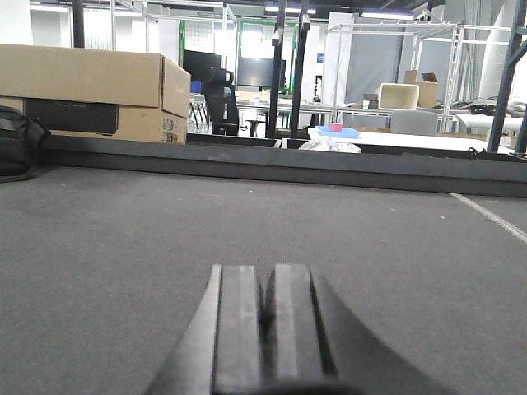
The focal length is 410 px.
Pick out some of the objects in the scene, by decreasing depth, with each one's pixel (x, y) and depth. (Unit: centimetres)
1. brown cardboard box: [134, 123], 102.2 cm
2. brown cardboard box: [83, 75], 100.3 cm

